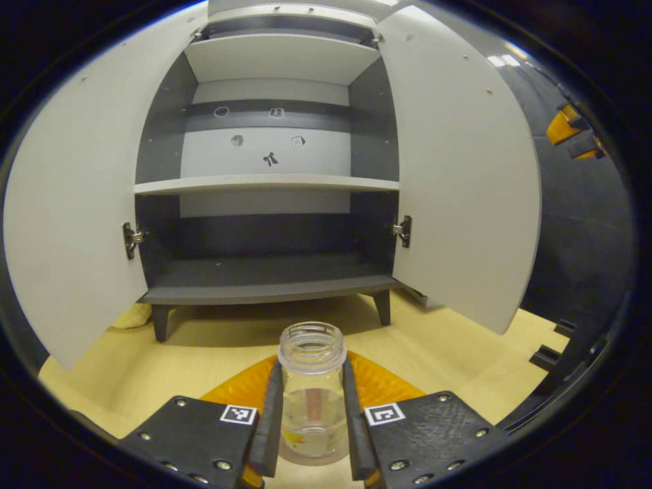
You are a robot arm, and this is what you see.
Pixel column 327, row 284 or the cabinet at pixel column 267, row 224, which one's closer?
pixel column 327, row 284
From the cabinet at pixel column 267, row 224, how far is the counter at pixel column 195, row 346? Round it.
42 centimeters
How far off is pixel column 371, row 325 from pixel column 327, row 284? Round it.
20 centimeters
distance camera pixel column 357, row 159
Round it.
58 centimeters
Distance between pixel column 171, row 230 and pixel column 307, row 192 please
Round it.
40 centimeters
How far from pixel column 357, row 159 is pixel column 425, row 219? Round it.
35 centimeters
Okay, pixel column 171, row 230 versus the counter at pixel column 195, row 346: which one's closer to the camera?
the counter at pixel column 195, row 346
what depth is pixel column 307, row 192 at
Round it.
63 centimeters
